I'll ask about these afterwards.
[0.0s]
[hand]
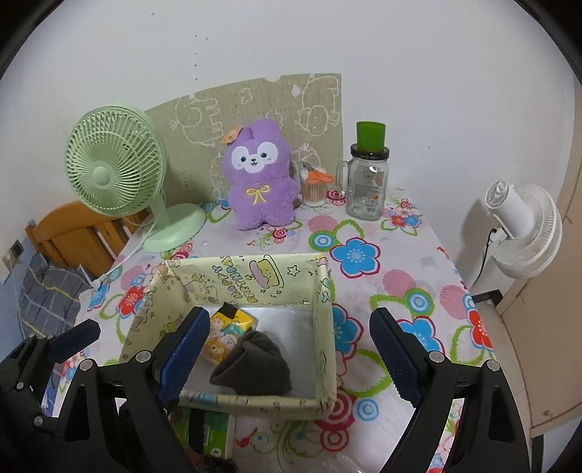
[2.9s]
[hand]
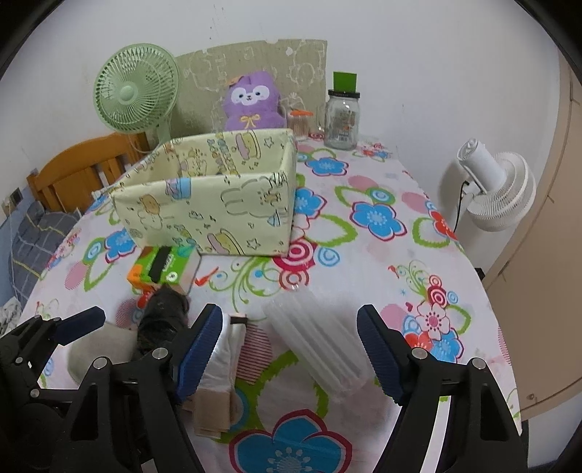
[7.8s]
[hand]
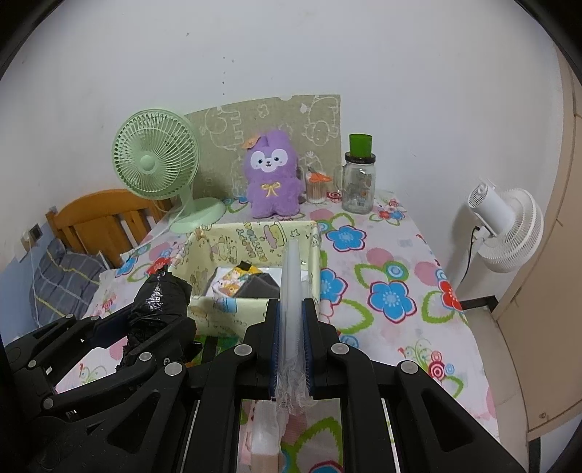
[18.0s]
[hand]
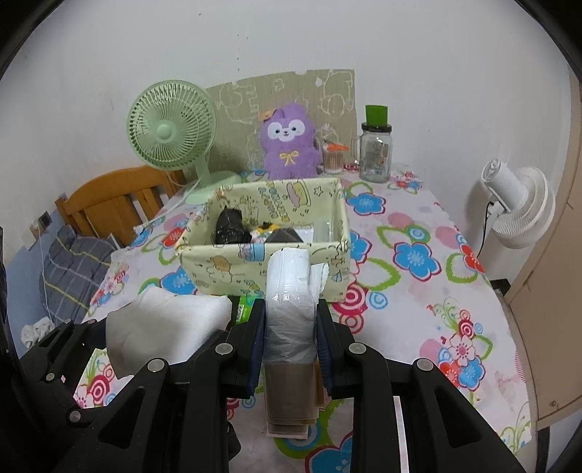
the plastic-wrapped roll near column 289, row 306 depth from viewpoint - 107 mm
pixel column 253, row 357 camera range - 77 mm
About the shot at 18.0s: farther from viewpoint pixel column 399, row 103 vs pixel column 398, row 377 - pixel column 399, row 103
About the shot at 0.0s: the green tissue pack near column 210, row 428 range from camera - 161 mm
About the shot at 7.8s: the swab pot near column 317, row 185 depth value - 547 mm
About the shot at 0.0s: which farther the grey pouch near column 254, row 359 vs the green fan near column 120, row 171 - the green fan
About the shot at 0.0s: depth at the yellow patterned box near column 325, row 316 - 178 mm
